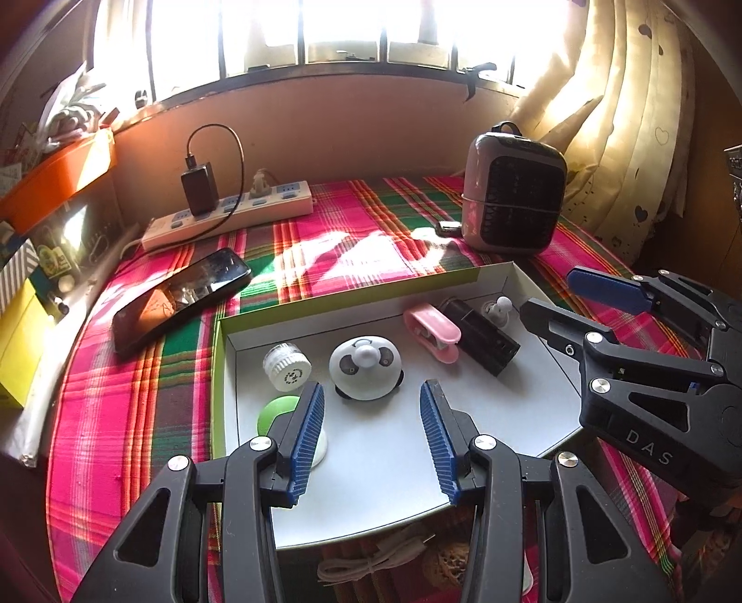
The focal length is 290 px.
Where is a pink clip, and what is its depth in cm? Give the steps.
Location: (434, 331)
Opposite edges: (409, 308), (458, 353)
Apparent size = √((458 - 409)² + (353 - 308)²) = 67 px
Real size ≈ 4.6 cm
Distance from the camera = focal length × real size / apparent size = 290 × 4.6 / 67 = 19.9 cm
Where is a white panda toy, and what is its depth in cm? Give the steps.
Location: (364, 365)
Opposite edges: (330, 375), (401, 362)
Apparent size = √((401 - 330)² + (375 - 362)²) = 72 px
Real size ≈ 4.6 cm
Distance from the camera = focal length × real size / apparent size = 290 × 4.6 / 72 = 18.5 cm
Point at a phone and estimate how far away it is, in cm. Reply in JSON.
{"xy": [220, 275], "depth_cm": 25.0}
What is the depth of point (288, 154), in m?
0.43
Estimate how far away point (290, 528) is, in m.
0.12
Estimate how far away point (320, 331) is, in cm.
21.2
